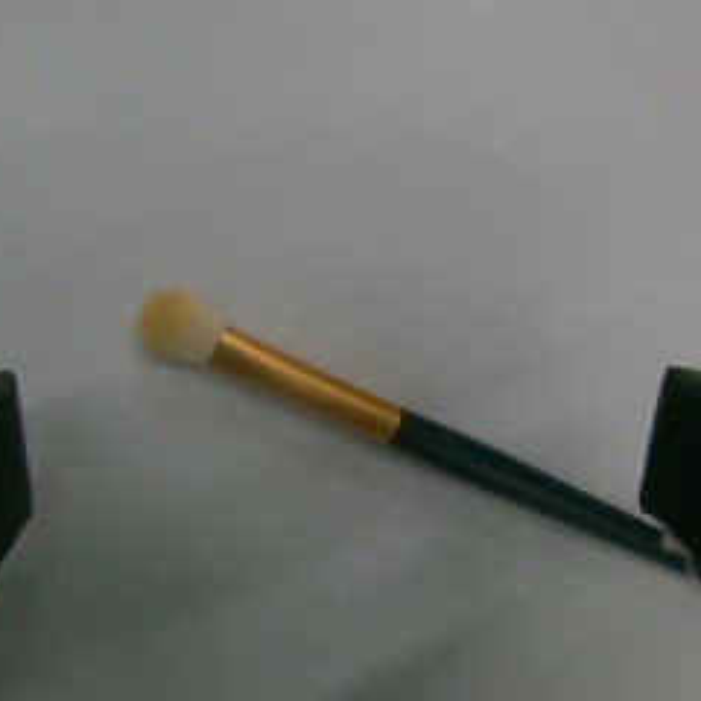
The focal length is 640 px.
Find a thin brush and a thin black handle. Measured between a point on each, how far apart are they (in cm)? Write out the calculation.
Thin brush: at (188, 334), depth ~ 11.3 cm
Thin black handle: at (442, 445), depth ~ 12.1 cm
Offset across the image ~ 5.2 cm
Depth offset = 12.1 - 11.3 = 0.8 cm
Total distance = sqrt(offset across the image**2 + depth offset**2) = sqrt(5.2**2 + 0.8**2) = 5.3 cm
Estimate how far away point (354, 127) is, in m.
0.13
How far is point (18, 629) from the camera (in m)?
0.10
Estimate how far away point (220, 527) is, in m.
0.11
